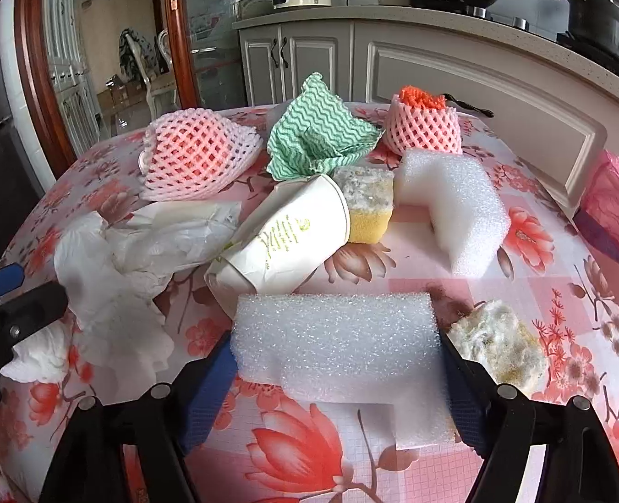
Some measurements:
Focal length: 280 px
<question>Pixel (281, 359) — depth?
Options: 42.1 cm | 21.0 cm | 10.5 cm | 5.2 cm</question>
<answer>10.5 cm</answer>
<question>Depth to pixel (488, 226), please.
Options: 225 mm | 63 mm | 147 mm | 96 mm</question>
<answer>147 mm</answer>
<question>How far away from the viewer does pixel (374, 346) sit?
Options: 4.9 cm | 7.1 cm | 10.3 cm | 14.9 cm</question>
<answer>10.3 cm</answer>
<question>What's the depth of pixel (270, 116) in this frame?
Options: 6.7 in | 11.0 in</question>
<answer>11.0 in</answer>
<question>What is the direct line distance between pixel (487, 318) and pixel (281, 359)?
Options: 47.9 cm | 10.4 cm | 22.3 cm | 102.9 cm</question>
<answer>10.4 cm</answer>
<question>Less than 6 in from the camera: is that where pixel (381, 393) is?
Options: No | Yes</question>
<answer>Yes</answer>
